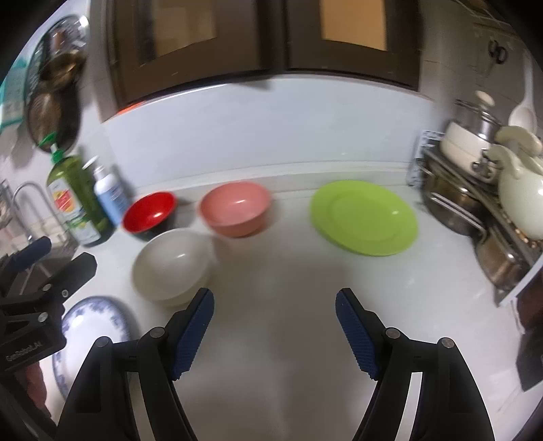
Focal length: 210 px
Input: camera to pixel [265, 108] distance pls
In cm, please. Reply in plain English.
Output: The camera sees pixel [265, 108] at a depth of 31.8 cm.
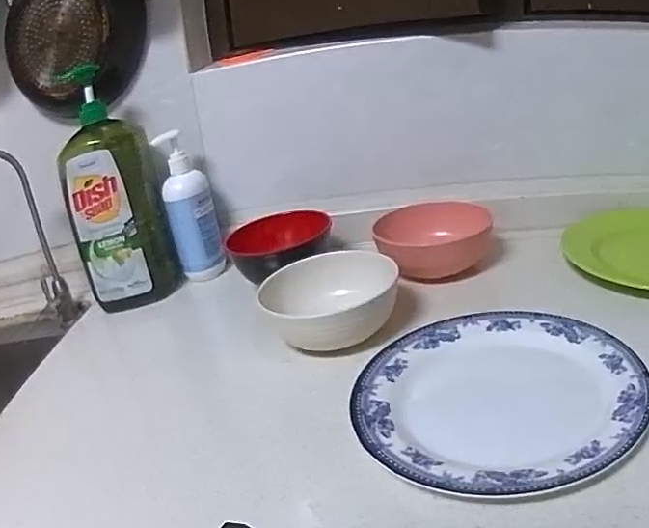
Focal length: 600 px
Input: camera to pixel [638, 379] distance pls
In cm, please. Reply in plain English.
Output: The camera sees pixel [638, 379] at a depth of 35.0 cm.
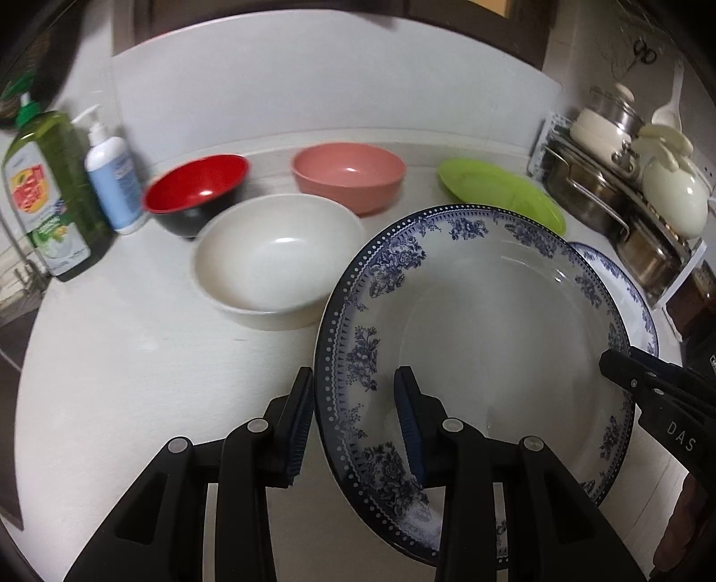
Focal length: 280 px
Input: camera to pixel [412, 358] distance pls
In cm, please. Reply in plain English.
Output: The camera sees pixel [412, 358] at a depth of 12.8 cm.
